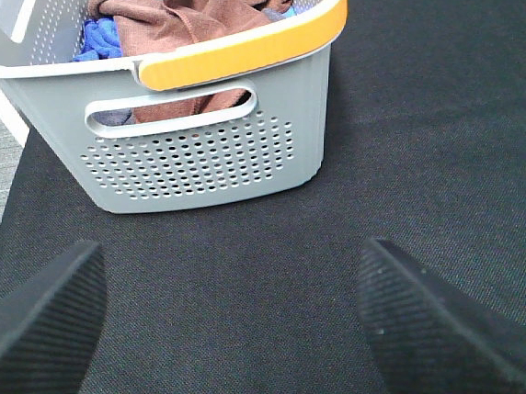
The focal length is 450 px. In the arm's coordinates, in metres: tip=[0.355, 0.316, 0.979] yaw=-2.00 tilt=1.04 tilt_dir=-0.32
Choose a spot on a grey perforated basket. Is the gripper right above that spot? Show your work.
Grey perforated basket: at (204, 150)
Where the gripper would land: below the image
Gap right in the image ≈ -0.044 m
Gap up in the image ≈ 0.173 m
Image right, in the arm's axes = (cos(yaw), sin(yaw)) = (cos(-2.00), sin(-2.00)) = (-0.416, -0.909)
Image up, in the arm's axes = (-sin(yaw), cos(yaw)) = (0.909, -0.416)
Move = gap right × image right + gap up × image up = -0.044 × (-0.416, -0.909) + 0.173 × (0.909, -0.416) = (0.176, -0.032) m
Target = tip + move = (0.355, 0.316) + (0.176, -0.032) = (0.531, 0.284) m
Length of the move = √(0.176² + (-0.032)²) = 0.179 m
Lined up (within 0.02 m)? 0.179 ≥ 0.02, so no
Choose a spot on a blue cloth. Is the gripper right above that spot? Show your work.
Blue cloth: at (104, 39)
Where the gripper would land: below the image
Gap right in the image ≈ -0.166 m
Gap up in the image ≈ 0.355 m
Image right, in the arm's axes = (cos(yaw), sin(yaw)) = (cos(-2.00), sin(-2.00)) = (-0.416, -0.909)
Image up, in the arm's axes = (-sin(yaw), cos(yaw)) = (0.909, -0.416)
Move = gap right × image right + gap up × image up = -0.166 × (-0.416, -0.909) + 0.355 × (0.909, -0.416) = (0.392, 0.003) m
Target = tip + move = (0.355, 0.316) + (0.392, 0.003) = (0.747, 0.319) m
Length of the move = √(0.392² + 0.003²) = 0.392 m
Lined up (within 0.02 m)? 0.392 ≥ 0.02, so no
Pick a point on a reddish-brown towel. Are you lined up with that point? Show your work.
Reddish-brown towel: at (190, 4)
Where the gripper would land: below the image
Gap right in the image ≈ -0.071 m
Gap up in the image ≈ 0.395 m
Image right, in the arm's axes = (cos(yaw), sin(yaw)) = (cos(-2.00), sin(-2.00)) = (-0.416, -0.909)
Image up, in the arm's axes = (-sin(yaw), cos(yaw)) = (0.909, -0.416)
Move = gap right × image right + gap up × image up = -0.071 × (-0.416, -0.909) + 0.395 × (0.909, -0.416) = (0.389, -0.100) m
Target = tip + move = (0.355, 0.316) + (0.389, -0.100) = (0.744, 0.216) m
Length of the move = √(0.389² + (-0.100)²) = 0.402 m
Lined up (within 0.02 m)? 0.402 ≥ 0.02, so no
